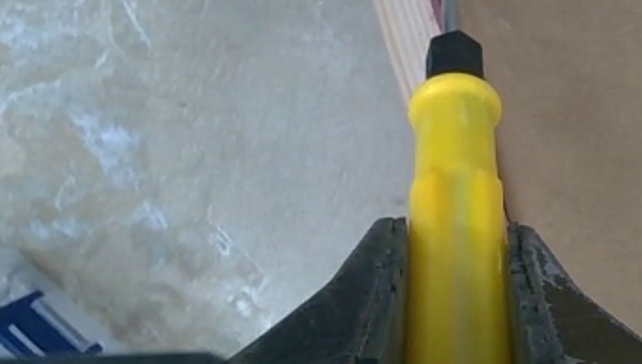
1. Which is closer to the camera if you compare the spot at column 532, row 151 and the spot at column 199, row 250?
spot at column 532, row 151
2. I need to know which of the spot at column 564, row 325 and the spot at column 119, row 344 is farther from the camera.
spot at column 119, row 344
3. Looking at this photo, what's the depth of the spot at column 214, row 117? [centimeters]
25.6
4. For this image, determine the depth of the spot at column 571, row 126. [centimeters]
21.4
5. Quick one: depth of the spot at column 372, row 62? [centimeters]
23.6
